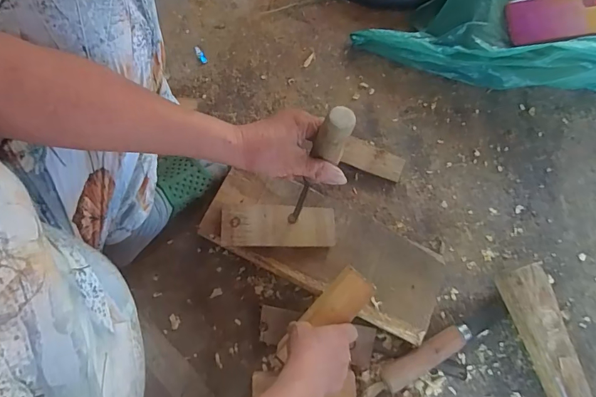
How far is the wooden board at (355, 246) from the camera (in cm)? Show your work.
Endpoints: (216, 192), (436, 304)
Real size ≈ 34.9 cm
Size in pixels = √((436 - 216)² + (304 - 192)²) = 247 px
Focal length ≈ 410 px
Distance = focal length · real size / size in pixels = 410 · 34.9 / 247 = 57.9 cm
